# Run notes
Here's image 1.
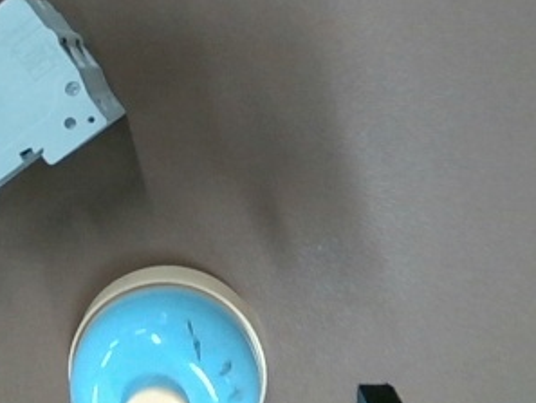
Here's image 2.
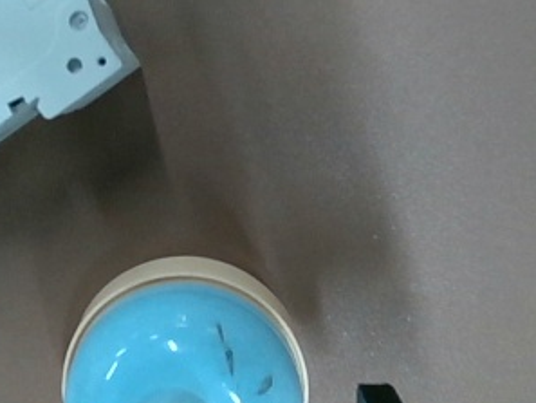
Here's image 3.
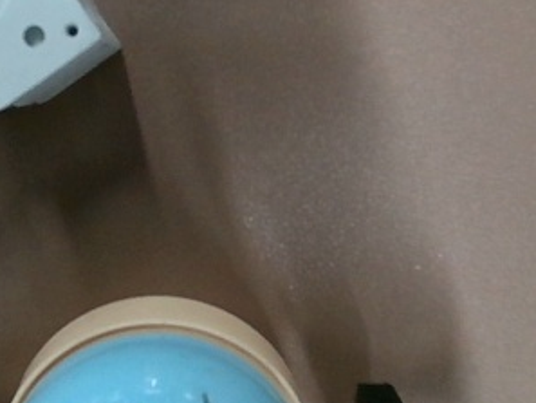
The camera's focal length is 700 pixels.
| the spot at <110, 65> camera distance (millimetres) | 137 |
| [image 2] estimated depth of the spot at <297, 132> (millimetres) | 183 |
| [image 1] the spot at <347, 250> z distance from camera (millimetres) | 232 |
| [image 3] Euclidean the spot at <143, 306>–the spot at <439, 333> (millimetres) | 63 |
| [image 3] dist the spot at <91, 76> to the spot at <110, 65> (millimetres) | 5 |
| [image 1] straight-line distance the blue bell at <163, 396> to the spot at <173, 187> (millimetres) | 65 |
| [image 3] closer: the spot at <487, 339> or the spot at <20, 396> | spot at <20, 396> |
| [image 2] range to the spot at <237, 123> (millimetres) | 182 |
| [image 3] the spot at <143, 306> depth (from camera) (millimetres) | 140 |
